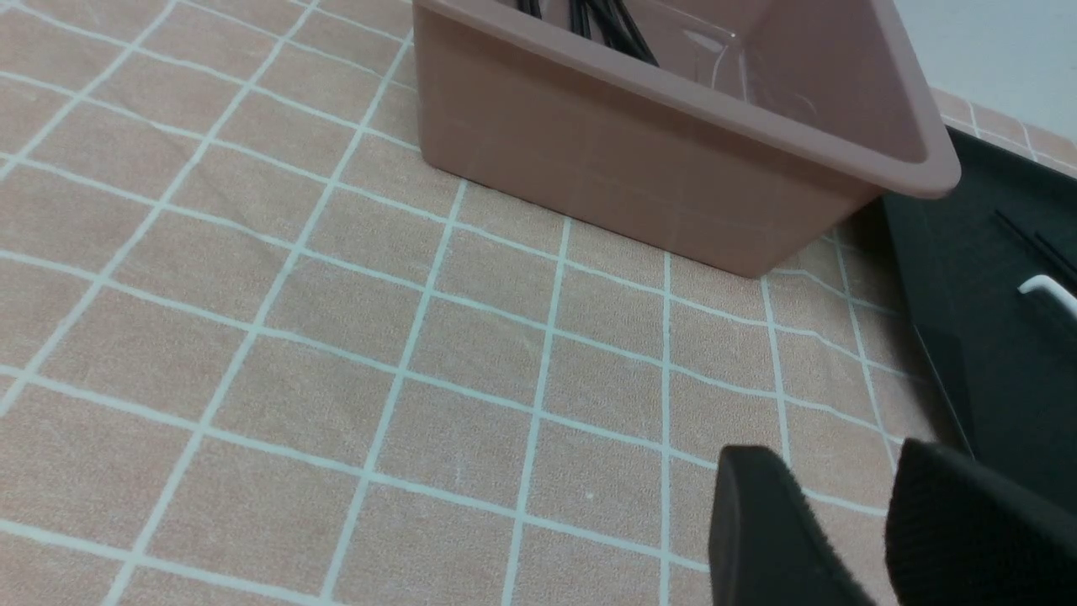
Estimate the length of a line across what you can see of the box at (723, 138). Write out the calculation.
Real size ~ 20.8 cm
Edge pixels: (420, 138), (948, 138)
Size in the image = 948 - 420 = 528 px
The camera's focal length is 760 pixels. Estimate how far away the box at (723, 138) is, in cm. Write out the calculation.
Depth = focal length * real size / size in the image = 760 * 20.8 / 528 = 29.9 cm
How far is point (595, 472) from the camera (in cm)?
24.6
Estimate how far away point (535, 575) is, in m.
0.217
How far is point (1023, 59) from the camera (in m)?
0.548
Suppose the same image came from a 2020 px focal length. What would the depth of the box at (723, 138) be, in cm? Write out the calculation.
Depth = focal length * real size / size in the image = 2020 * 20.8 / 528 = 79.6 cm
